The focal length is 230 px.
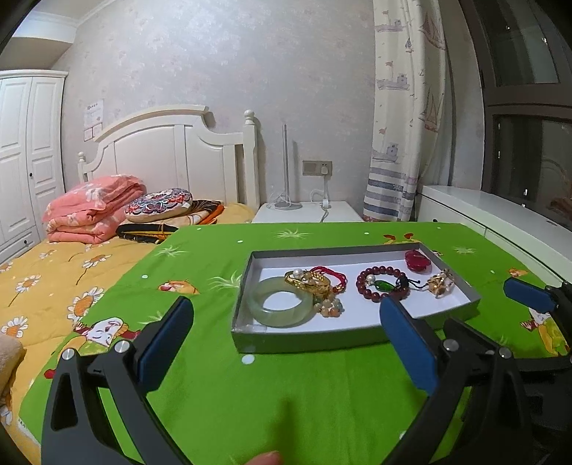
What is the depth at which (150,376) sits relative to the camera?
0.059 m

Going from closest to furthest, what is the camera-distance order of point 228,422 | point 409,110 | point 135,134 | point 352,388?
point 228,422 → point 352,388 → point 409,110 → point 135,134

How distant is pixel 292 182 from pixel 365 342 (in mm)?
1183

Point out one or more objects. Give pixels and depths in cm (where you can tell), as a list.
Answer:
- white nightstand [306,211]: 115.1 cm
- shallow grey tray [306,339]: 18.8 cm
- yellow quilt [48,272]
- pale green jade bangle [278,302]
- green cartoon-print cloth [287,397]: 15.1 cm
- dark red bead bracelet [382,283]

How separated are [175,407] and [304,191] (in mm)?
1272

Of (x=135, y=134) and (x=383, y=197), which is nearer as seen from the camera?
(x=383, y=197)

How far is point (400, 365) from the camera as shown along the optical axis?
16.8 cm

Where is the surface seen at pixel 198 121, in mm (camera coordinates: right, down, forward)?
(-513, -654, 1150)

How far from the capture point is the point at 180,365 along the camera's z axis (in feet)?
0.577

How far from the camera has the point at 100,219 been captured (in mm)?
900

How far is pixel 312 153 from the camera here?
124.3cm

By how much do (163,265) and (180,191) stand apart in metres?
0.803

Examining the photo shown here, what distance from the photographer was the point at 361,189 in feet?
4.281

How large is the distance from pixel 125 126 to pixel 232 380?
5.458ft

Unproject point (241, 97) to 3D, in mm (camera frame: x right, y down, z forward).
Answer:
(-256, -780, 1131)

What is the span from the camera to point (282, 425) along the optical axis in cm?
12.6

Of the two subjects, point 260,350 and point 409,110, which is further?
point 409,110

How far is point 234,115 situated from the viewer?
1172 mm
